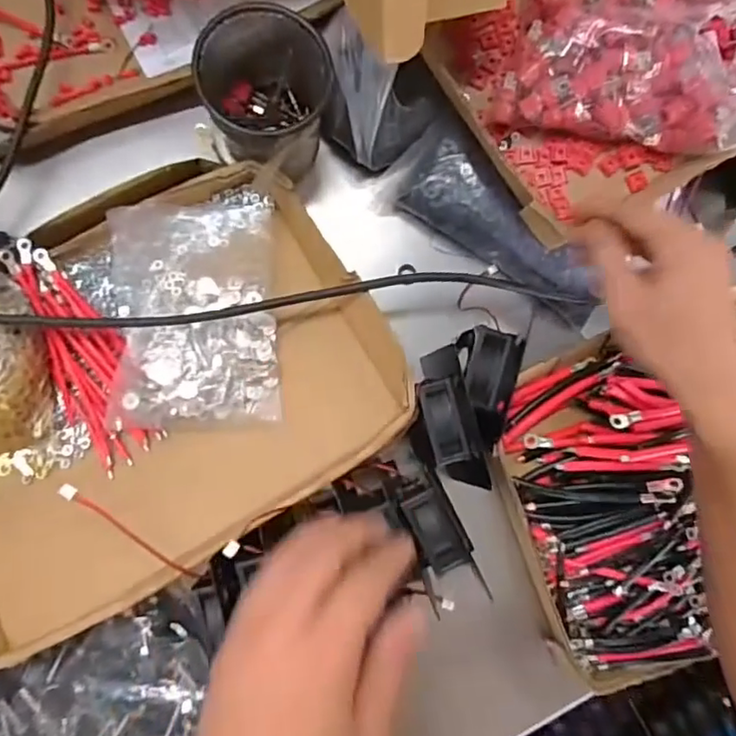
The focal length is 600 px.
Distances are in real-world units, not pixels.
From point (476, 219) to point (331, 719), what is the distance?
1.146 feet

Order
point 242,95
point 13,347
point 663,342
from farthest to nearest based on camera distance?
1. point 242,95
2. point 13,347
3. point 663,342

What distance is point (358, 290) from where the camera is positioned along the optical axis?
1.411ft

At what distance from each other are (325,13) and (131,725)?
0.526m

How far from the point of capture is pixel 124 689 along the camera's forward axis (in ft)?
1.327

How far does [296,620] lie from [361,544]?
0.187ft

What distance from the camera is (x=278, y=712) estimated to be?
0.233 meters

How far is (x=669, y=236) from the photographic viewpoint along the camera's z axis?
0.324m

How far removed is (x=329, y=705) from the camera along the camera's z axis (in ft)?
0.773

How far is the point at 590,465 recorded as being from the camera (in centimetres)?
44.8

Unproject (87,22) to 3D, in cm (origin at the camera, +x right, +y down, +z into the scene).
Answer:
(-21.2, -26.2, 44.3)

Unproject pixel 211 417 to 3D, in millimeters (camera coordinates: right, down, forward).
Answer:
(-113, 35, 428)

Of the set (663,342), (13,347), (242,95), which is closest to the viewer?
(663,342)

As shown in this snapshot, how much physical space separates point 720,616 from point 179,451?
1.176ft

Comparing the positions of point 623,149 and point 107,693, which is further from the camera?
point 623,149

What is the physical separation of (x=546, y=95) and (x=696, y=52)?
10.6 centimetres

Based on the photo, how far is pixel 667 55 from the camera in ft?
1.368

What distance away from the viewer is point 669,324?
0.323m

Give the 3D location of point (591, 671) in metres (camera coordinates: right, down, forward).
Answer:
(0.165, 0.224, 0.448)

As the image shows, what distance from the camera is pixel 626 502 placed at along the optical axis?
453mm

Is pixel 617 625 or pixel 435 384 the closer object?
pixel 435 384

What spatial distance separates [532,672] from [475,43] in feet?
1.860
